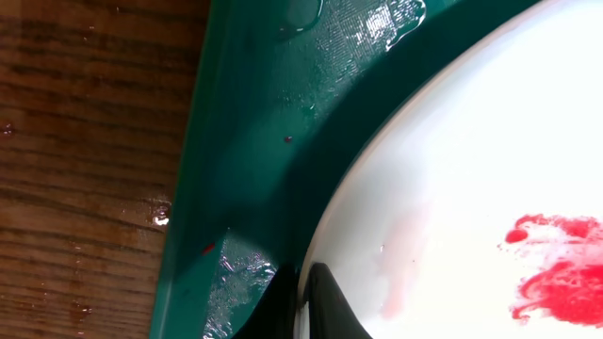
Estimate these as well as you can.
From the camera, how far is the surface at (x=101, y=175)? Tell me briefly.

3.3 inches from the camera.

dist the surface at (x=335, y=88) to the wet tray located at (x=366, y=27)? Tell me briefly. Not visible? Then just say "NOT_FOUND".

Straight line: 0.6 inches.

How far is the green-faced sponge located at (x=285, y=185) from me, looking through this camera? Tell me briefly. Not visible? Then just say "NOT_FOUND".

NOT_FOUND

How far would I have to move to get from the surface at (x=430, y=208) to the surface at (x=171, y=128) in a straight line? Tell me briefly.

Somewhere around 3.0 inches.

